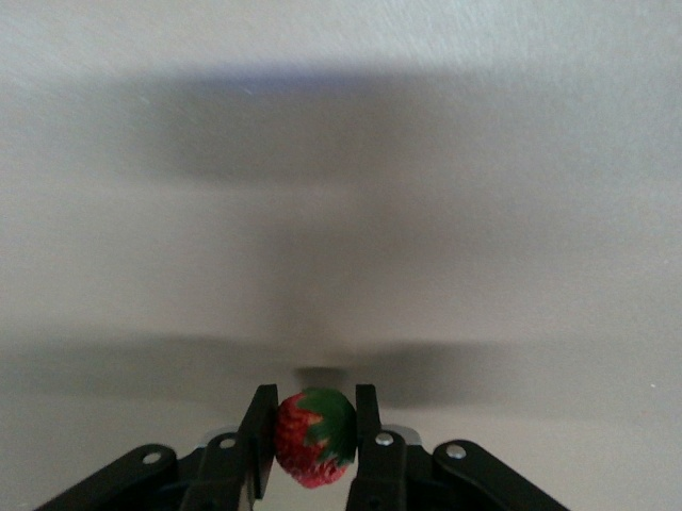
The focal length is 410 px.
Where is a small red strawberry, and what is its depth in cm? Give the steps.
Location: (315, 437)
Endpoints: (313, 388), (317, 485)
Apparent size = √((317 - 313)² + (485 - 388)²) = 97 px
Actual size ≈ 3.1 cm
Depth = focal length · actual size / apparent size = 410 · 3.1 / 97 = 13.1 cm
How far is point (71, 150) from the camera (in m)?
0.136
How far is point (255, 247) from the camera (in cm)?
14.4
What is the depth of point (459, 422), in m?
0.166
